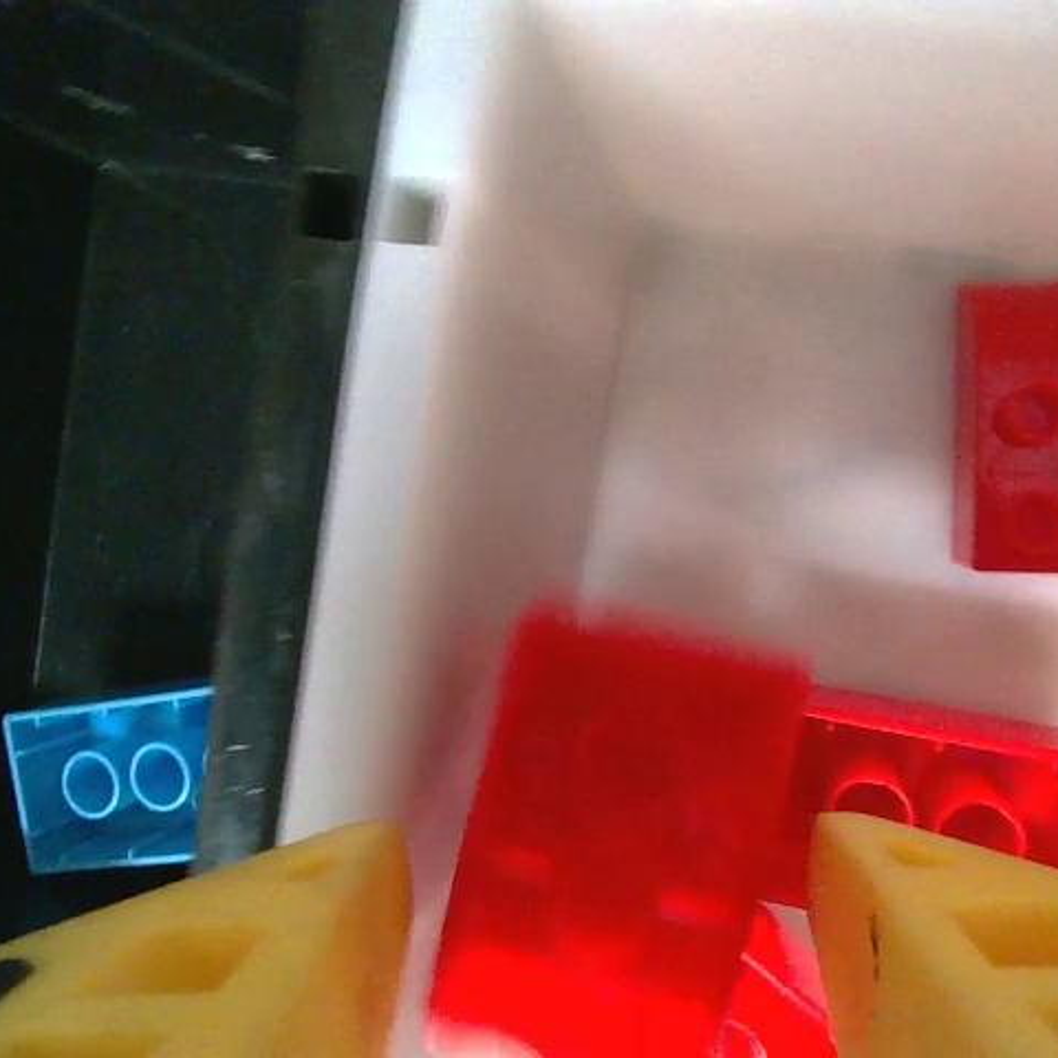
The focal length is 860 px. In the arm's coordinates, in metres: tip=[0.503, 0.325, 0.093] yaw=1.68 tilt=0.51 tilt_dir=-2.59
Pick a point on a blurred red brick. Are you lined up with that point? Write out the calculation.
Blurred red brick: pixel (624, 827)
Spot straight below the gripper: (620, 836)
Gap right in the image ~ 0.000 m
Gap up in the image ~ 0.001 m
Image right, in the arm's axes = (cos(yaw), sin(yaw)) = (cos(1.68), sin(1.68)) = (-0.109, 0.994)
Image up, in the arm's axes = (-sin(yaw), cos(yaw)) = (-0.994, -0.109)
Move = gap right * image right + gap up * image up = 0.000 * (-0.109, 0.994) + 0.001 * (-0.994, -0.109) = (-0.001, 0.000) m
Target = tip + move = (0.503, 0.325) + (-0.001, 0.000) = (0.502, 0.325) m
Length of the move = sqrt((-0.001)**2 + 0.000**2) = 0.001 m
Lined up (within 0.02 m)? 0.001 < 0.02, so yes
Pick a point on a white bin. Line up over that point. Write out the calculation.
White bin: pixel (477, 422)
Spot straight below the gripper: (620, 836)
Gap right in the image ~ -0.016 m
Gap up in the image ~ 0.049 m
Image right, in the arm's axes = (cos(yaw), sin(yaw)) = (cos(1.68), sin(1.68)) = (-0.109, 0.994)
Image up, in the arm's axes = (-sin(yaw), cos(yaw)) = (-0.994, -0.109)
Move = gap right * image right + gap up * image up = -0.016 * (-0.109, 0.994) + 0.049 * (-0.994, -0.109) = (-0.047, -0.021) m
Target = tip + move = (0.503, 0.325) + (-0.047, -0.021) = (0.456, 0.304) m
Length of the move = sqrt((-0.047)**2 + (-0.021)**2) = 0.051 m
Already lined up (within 0.02 m)? 0.051 >= 0.02, so no
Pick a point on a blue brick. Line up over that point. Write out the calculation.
Blue brick: pixel (109, 781)
Spot straight below the gripper: (620, 836)
Gap right in the image ~ -0.110 m
Gap up in the image ~ -0.010 m (measured parallel to the ground, though from here the point appears above the landing spot)
Image right, in the arm's axes = (cos(yaw), sin(yaw)) = (cos(1.68), sin(1.68)) = (-0.109, 0.994)
Image up, in the arm's axes = (-sin(yaw), cos(yaw)) = (-0.994, -0.109)
Move = gap right * image right + gap up * image up = -0.110 * (-0.109, 0.994) + (-0.010) * (-0.994, -0.109) = (0.022, -0.108) m
Target = tip + move = (0.503, 0.325) + (0.022, -0.108) = (0.525, 0.217) m
Length of the move = sqrt(0.022**2 + (-0.108)**2) = 0.110 m
Already lined up (within 0.02 m)? 0.110 >= 0.02, so no
